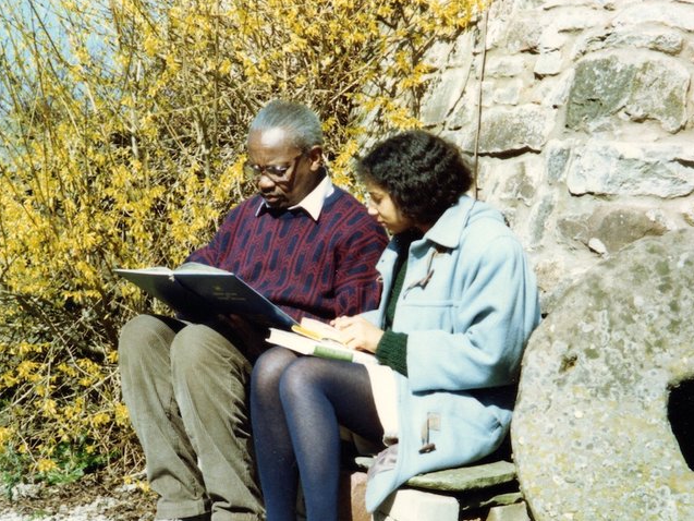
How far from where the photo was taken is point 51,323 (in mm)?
3926

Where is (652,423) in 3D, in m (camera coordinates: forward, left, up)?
(2.23, -0.76, -0.40)

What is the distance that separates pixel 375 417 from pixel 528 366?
498mm

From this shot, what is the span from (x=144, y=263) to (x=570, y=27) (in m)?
2.03

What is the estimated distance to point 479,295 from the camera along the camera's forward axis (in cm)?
246

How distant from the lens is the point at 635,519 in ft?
7.03

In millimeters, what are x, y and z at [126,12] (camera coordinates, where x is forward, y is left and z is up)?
(4076, 992, 1117)

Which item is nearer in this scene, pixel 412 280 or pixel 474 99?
pixel 412 280

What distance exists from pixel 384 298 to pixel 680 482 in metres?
1.07

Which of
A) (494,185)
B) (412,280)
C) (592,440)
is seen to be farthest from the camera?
(494,185)

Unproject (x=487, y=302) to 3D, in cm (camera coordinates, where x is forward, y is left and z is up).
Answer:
(244, -38, -11)

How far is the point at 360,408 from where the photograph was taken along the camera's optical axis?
2585 mm

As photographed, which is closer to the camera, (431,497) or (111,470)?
(431,497)

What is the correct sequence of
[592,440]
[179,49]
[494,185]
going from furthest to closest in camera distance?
1. [179,49]
2. [494,185]
3. [592,440]

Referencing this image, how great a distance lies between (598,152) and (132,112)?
2075 millimetres

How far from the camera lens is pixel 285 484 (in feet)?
8.53

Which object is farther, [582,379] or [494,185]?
[494,185]

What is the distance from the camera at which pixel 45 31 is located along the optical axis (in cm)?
383

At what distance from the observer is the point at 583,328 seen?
2.36 metres

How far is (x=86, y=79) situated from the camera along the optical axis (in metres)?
4.03

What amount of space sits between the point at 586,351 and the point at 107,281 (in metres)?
2.35

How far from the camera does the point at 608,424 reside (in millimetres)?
2256

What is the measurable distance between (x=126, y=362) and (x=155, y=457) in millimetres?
314
